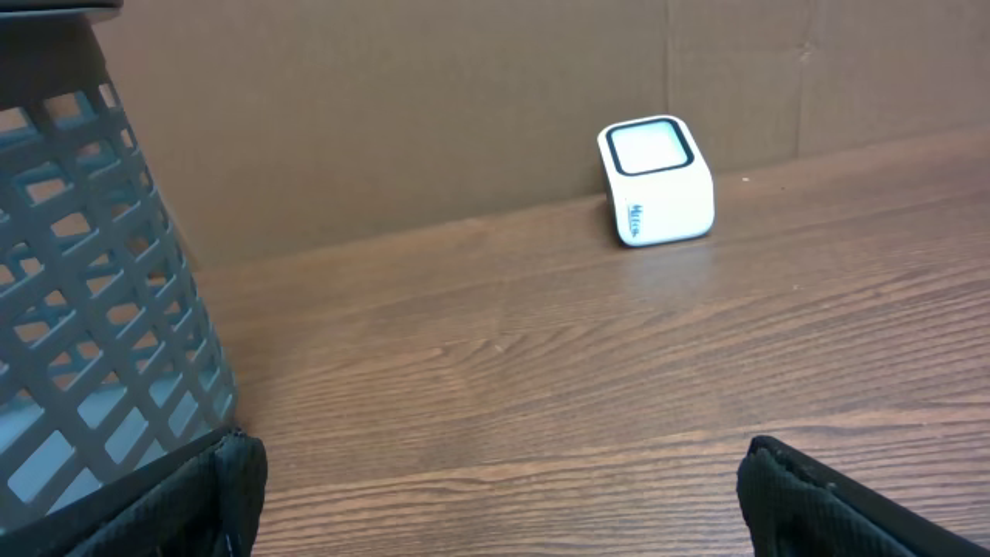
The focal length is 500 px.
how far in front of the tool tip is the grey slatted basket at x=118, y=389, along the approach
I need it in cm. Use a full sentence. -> Depth-wise, along the approach, the grey slatted basket lies in front of the fingers by 11.8 cm.
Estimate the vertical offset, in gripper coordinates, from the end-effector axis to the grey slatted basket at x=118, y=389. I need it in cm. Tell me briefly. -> You'd move 7.8 cm down.
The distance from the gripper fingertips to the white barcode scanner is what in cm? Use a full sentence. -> The white barcode scanner lies roughly 40.6 cm from the fingertips.
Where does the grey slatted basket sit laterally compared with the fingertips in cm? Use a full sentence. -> The lateral offset of the grey slatted basket from the gripper fingertips is 17.9 cm left.
